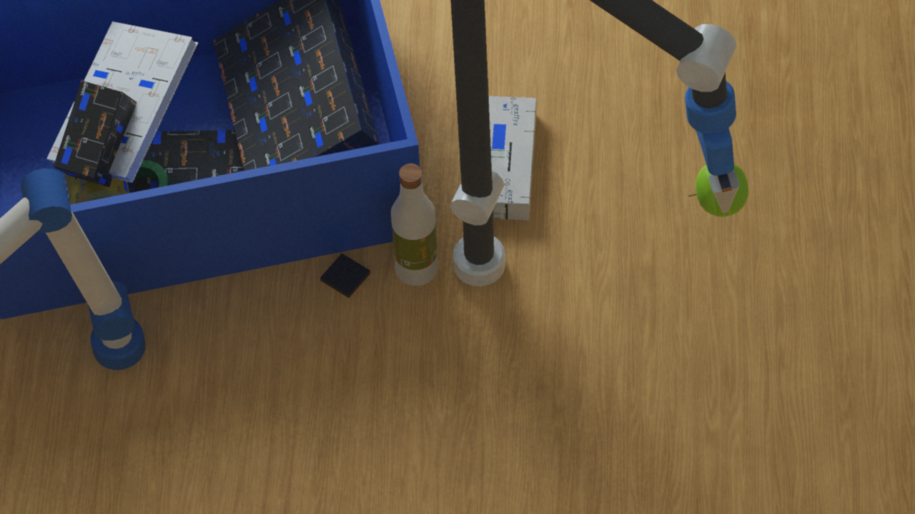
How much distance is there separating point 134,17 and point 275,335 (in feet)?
1.726

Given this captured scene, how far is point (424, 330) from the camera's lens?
3762 mm

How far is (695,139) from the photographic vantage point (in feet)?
12.888

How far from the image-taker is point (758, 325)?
12.314 feet

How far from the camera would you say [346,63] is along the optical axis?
3845 millimetres

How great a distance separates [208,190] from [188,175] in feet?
0.856

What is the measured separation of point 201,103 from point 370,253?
1.197 ft

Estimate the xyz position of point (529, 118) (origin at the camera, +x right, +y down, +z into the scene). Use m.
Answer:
(0.103, -0.199, 3.905)

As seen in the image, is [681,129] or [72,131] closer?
[72,131]

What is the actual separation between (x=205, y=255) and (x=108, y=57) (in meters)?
0.317

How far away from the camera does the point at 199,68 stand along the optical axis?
4015 mm

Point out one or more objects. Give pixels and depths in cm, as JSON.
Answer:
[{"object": "bottle", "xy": [414, 230], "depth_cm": 368.6}, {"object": "tile", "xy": [345, 275], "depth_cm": 380.3}]

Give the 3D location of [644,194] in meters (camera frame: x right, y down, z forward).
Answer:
(0.265, -0.089, 3.878)

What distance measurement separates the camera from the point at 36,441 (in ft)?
12.069

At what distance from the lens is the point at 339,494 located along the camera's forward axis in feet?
11.890

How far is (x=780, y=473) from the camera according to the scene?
11.897 ft
